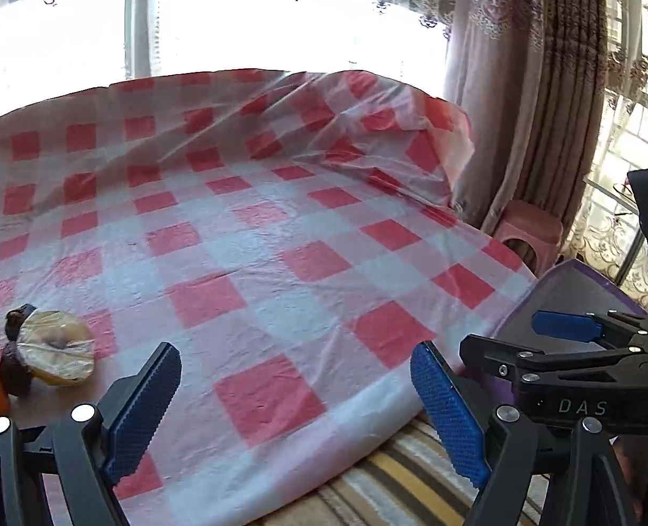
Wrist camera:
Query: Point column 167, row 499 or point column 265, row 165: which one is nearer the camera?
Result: Point column 167, row 499
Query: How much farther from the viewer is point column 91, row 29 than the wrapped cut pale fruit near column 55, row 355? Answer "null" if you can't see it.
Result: Around 0.29 metres
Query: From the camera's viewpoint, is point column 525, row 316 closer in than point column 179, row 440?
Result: No
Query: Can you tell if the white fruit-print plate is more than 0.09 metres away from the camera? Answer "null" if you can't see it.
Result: null
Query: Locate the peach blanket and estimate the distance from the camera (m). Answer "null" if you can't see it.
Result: null
